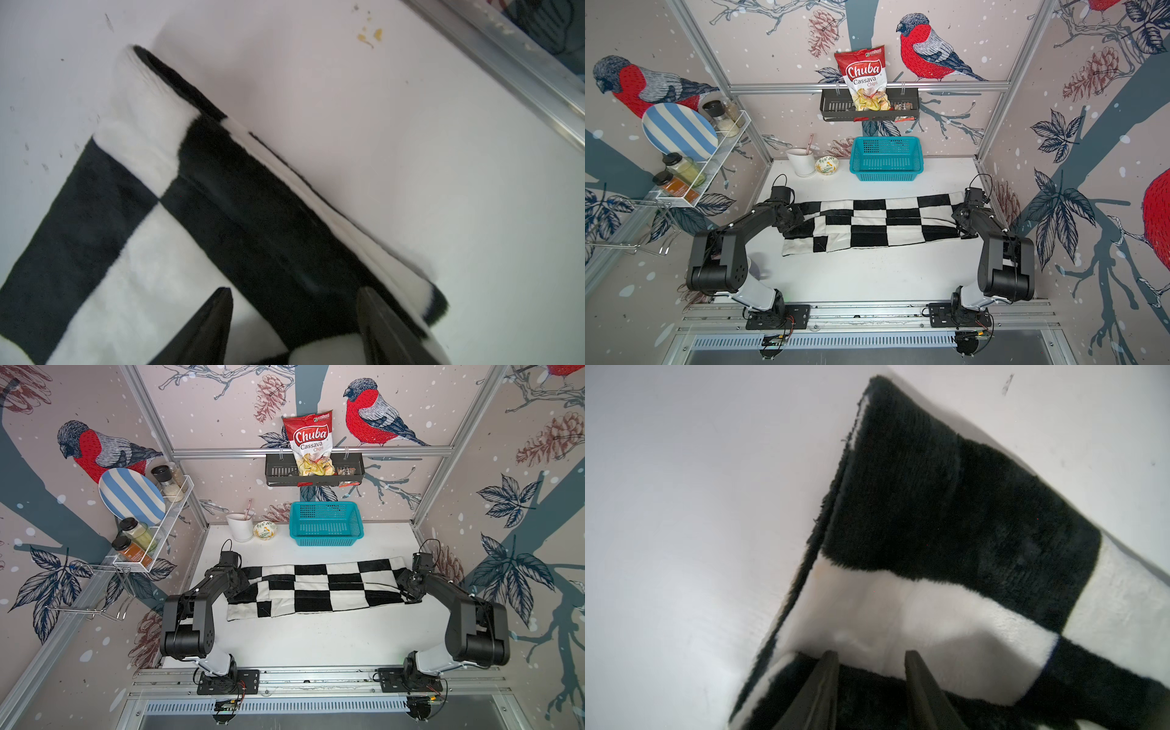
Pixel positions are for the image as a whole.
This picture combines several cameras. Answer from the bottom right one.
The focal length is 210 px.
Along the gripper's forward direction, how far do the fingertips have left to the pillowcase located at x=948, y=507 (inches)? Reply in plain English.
The along-axis distance from the fingertips to the pillowcase located at x=948, y=507 works out to 1.3 in.
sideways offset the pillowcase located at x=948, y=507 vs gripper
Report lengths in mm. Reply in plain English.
Taken left-right from the claw, the pillowcase located at x=948, y=507 is located 36 mm to the right.
